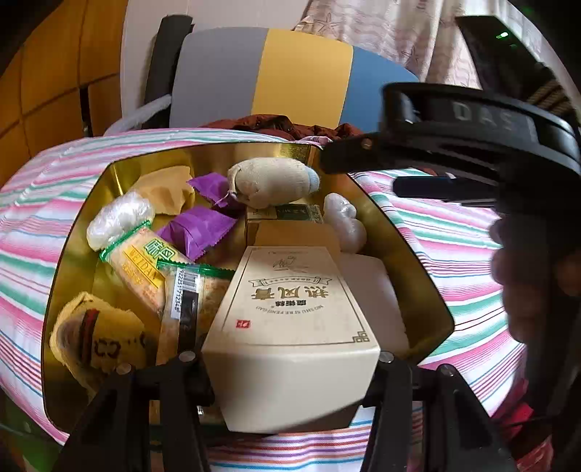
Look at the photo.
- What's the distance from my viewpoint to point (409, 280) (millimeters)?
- 168 millimeters.
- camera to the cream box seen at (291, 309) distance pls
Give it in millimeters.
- 93 millimeters.
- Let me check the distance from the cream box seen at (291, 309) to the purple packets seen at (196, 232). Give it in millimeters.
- 112 millimeters.
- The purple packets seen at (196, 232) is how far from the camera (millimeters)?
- 168 millimeters.
